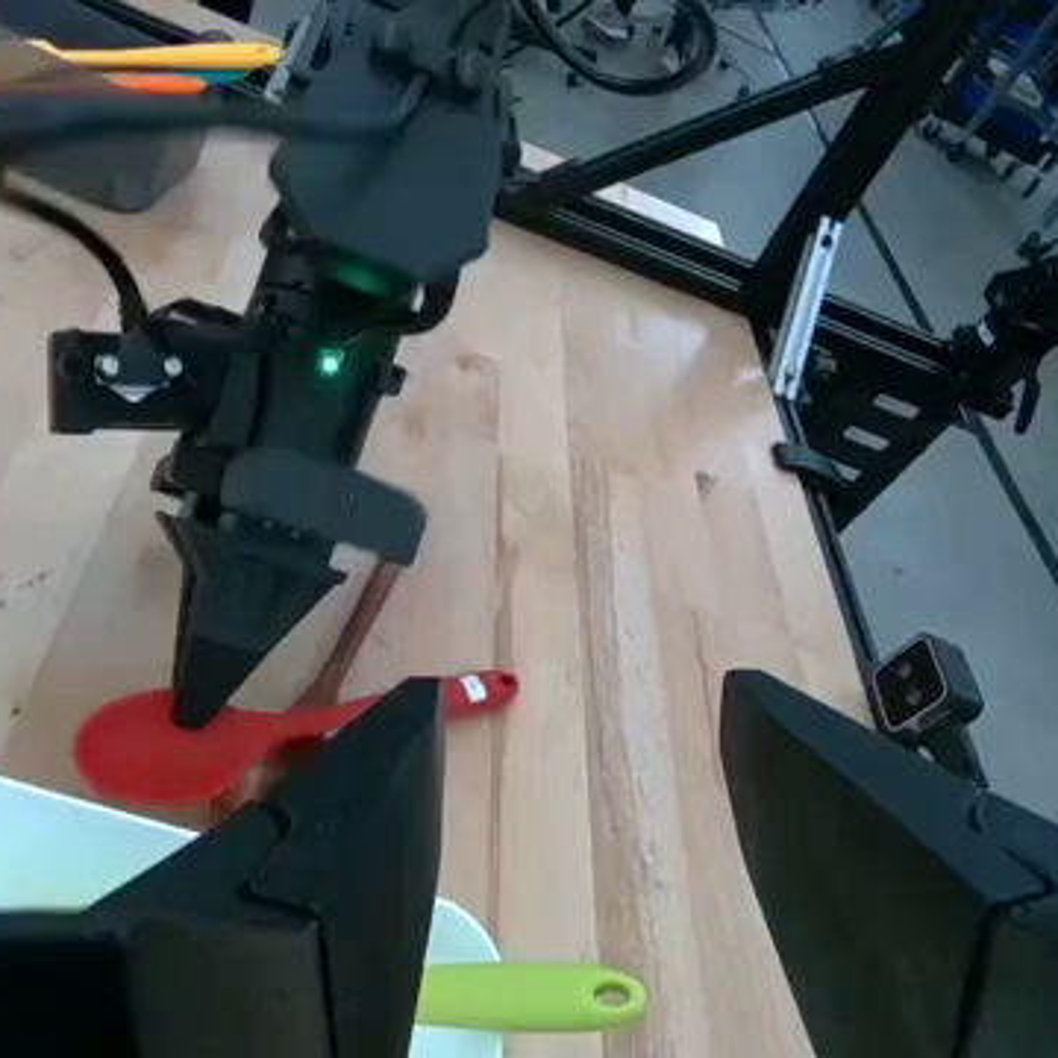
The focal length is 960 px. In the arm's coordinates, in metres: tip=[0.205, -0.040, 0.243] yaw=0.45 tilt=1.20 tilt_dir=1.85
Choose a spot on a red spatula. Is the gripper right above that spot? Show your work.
Red spatula: at (157, 762)
Where the gripper would land: below the image
Offset right in the image: about -0.039 m
Offset up in the image: about 0.118 m
Image right, in the arm's axes = (cos(yaw), sin(yaw)) = (cos(0.45), sin(0.45)) = (0.900, 0.435)
Image up, in the arm's axes = (-sin(yaw), cos(yaw)) = (-0.435, 0.900)
Move = offset right * image right + offset up * image up = -0.039 * (0.900, 0.435) + 0.118 * (-0.435, 0.900) = (-0.086, 0.089) m
Target = tip + move = (0.205, -0.040) + (-0.086, 0.089) = (0.119, 0.049) m
Distance to move = sqrt((-0.086)^2 + 0.089^2) = 0.124 m
Lined up (within 0.02 m)? 0.124 >= 0.02, so no
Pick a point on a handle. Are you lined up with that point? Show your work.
Handle: at (509, 997)
Where the gripper would land: below the image
Offset right in the image: about 0.062 m
Offset up in the image: about 0.031 m
Image right, in the arm's axes = (cos(yaw), sin(yaw)) = (cos(0.45), sin(0.45)) = (0.900, 0.435)
Image up, in the arm's axes = (-sin(yaw), cos(yaw)) = (-0.435, 0.900)
Move = offset right * image right + offset up * image up = 0.062 * (0.900, 0.435) + 0.031 * (-0.435, 0.900) = (0.042, 0.055) m
Target = tip + move = (0.205, -0.040) + (0.042, 0.055) = (0.247, 0.015) m
Distance to move = sqrt(0.042^2 + 0.055^2) = 0.069 m
Lined up (within 0.02 m)? 0.069 >= 0.02, so no
